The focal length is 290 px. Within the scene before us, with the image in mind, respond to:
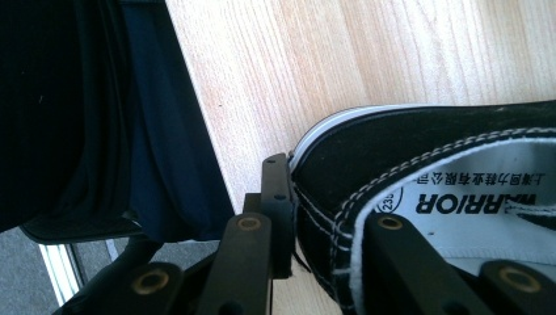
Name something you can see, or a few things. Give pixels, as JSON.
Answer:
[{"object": "sneaker", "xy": [420, 143]}]

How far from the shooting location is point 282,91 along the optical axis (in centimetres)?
14.2

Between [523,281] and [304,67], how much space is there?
0.114 m

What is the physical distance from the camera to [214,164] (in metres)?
0.225

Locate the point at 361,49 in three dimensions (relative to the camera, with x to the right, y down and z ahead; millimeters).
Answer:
(41, -52, 136)

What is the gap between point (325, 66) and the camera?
0.454 feet

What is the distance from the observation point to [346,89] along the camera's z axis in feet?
0.455

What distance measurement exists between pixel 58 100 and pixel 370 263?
205 mm

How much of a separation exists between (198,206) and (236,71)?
0.134 meters

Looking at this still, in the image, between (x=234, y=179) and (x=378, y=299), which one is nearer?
(x=378, y=299)

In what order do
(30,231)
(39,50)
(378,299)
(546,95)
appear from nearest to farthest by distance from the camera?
(378,299) → (546,95) → (39,50) → (30,231)

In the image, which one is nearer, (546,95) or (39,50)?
(546,95)

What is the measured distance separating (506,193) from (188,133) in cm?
19.4

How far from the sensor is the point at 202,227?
24.8cm

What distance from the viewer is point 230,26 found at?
0.465 ft

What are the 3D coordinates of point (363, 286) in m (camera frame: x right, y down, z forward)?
(0.021, 0.031, 0.069)

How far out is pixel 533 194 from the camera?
12.1cm

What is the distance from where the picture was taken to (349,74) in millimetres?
138
